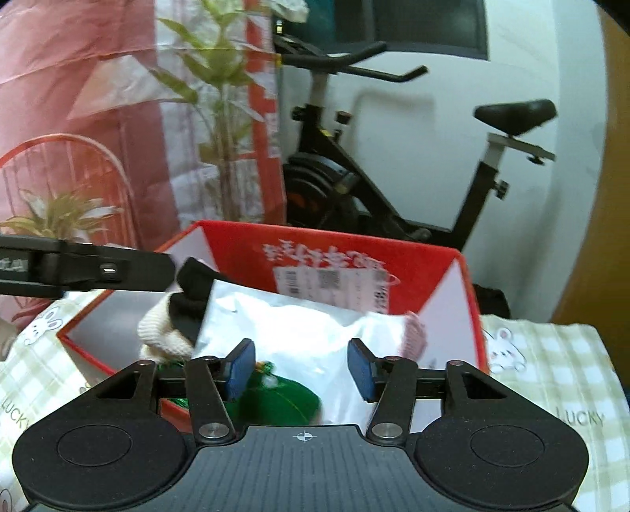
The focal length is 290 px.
- between point (283, 167) and point (275, 145) which is further from camera
= point (283, 167)
- Work out how far point (234, 276) is from the camera's viewpoint. Report lengths in inches. Digits only.
= 14.6
- What's the camera's distance to point (303, 149), in inches? Digits only.
= 38.5
- How far does the camera sit from point (517, 237), in inches? Digits only.
= 35.0
- Compute the norm of the vector from point (367, 183) to point (517, 237). Report lengths in inches. Digits only.
= 24.7
- dist point (275, 145) to point (303, 149), in inches? Digits only.
= 5.6
